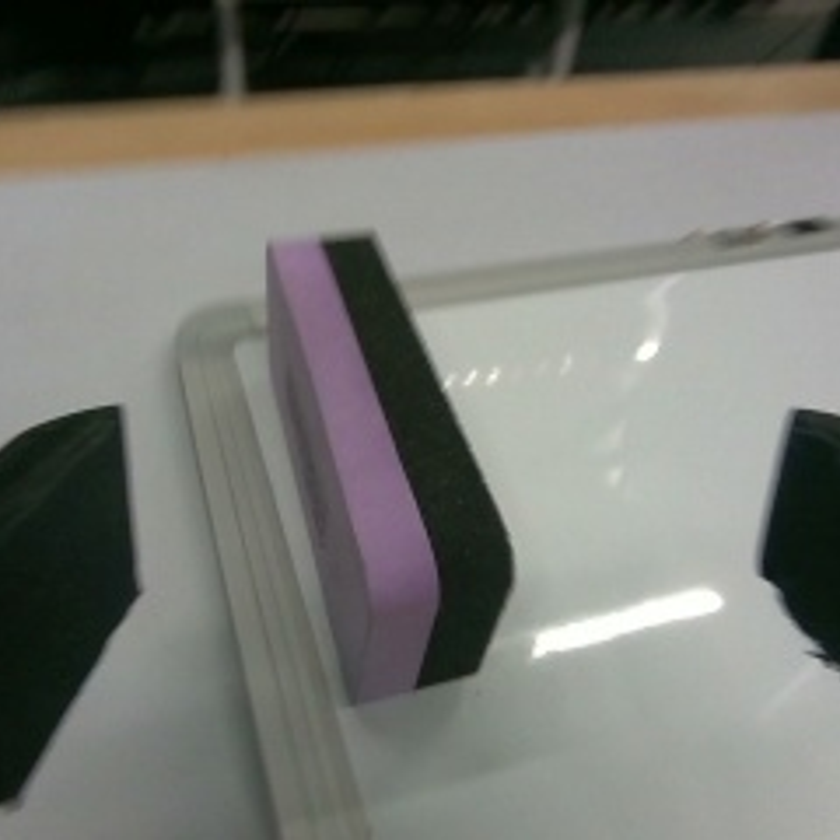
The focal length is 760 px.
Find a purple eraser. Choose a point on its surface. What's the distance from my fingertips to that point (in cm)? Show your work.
Where the fingertips would meet: pixel (443, 471), depth: about 11.4 cm
Purple eraser: pixel (369, 537), depth: about 13.5 cm
Forward = object depth - fingertip depth = 13.5 - 11.4 = 2.1 cm
Right of the fingertips: about -1.1 cm
Down from the fingertips: about 1.3 cm
Total distance = sqrt(forward^2 + right^2 + down^2) = sqrt(2.1^2 + (-1.1)^2 + 1.3^2) = 2.7 cm
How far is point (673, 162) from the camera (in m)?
0.359
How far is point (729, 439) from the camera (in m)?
0.228
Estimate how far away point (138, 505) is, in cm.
20.6
